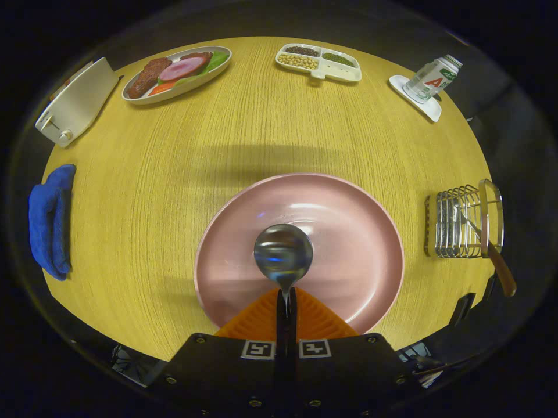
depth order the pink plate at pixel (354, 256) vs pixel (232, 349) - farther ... The pink plate at pixel (354, 256).
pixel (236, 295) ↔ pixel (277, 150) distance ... 18.0 centimeters.
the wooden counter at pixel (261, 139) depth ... 20.8 centimeters.
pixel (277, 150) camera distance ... 20.7 centimeters.
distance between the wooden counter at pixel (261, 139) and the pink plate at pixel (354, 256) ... 18.1 centimeters.
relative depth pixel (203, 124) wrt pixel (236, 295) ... 4.4 centimeters.
